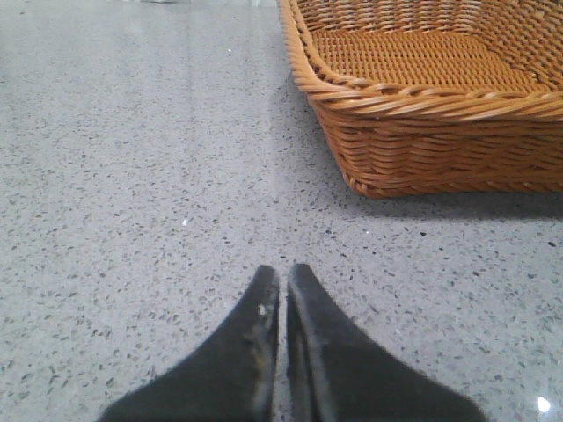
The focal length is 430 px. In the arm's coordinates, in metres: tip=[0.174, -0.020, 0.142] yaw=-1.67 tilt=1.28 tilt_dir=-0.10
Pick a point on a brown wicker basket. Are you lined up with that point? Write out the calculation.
Brown wicker basket: at (436, 96)
Going straight down, the gripper lands at: (272, 391)
Offset right in the picture ≈ 0.060 m
Offset up in the picture ≈ 0.087 m
Picture right, in the arm's axes = (cos(yaw), sin(yaw)) = (cos(-1.67), sin(-1.67)) = (-0.099, -0.995)
Picture up, in the arm's axes = (-sin(yaw), cos(yaw)) = (0.995, -0.099)
Move = offset right * picture right + offset up * picture up = 0.060 * (-0.099, -0.995) + 0.087 * (0.995, -0.099) = (0.081, -0.068) m
Target = tip + move = (0.174, -0.020) + (0.081, -0.068) = (0.255, -0.088) m
Length of the move = sqrt(0.081^2 + (-0.068)^2) = 0.106 m
Lined up (within 0.02 m)? 0.106 >= 0.02, so no
